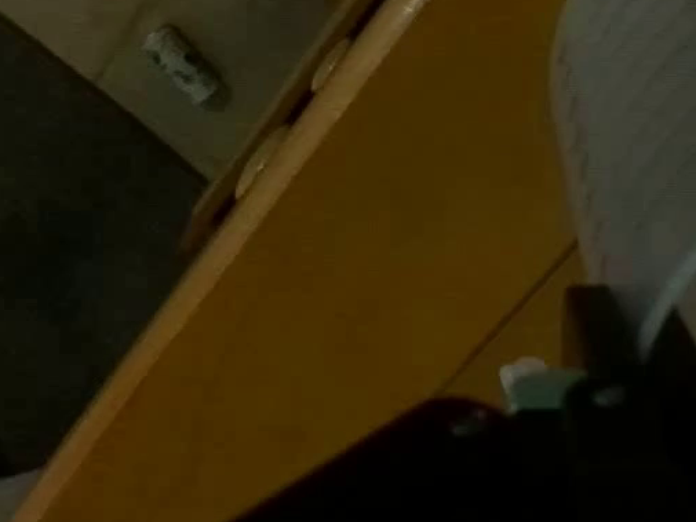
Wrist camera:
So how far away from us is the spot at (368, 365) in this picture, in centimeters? 34.7
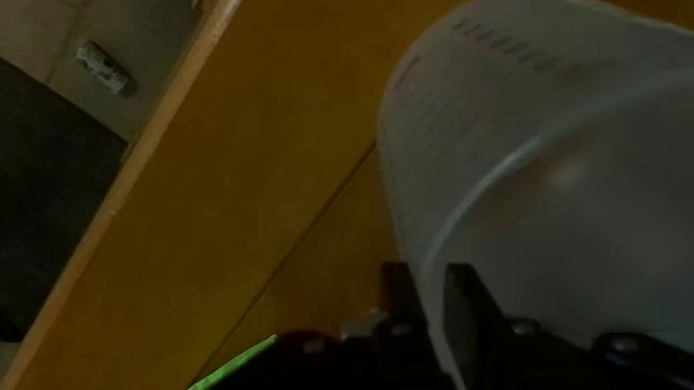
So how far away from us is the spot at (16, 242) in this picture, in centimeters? 124.0
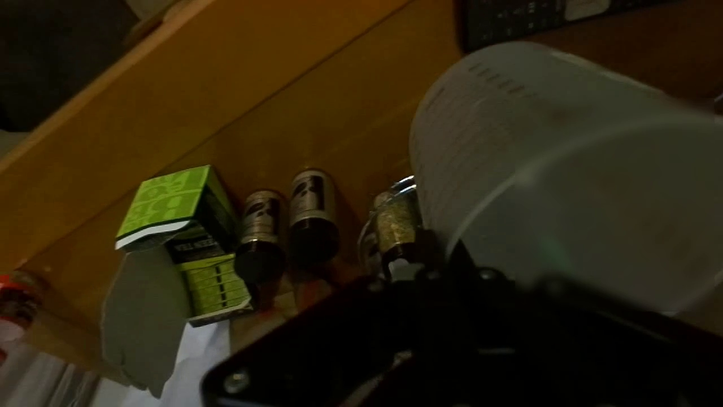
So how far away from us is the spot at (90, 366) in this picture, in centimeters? 59.3
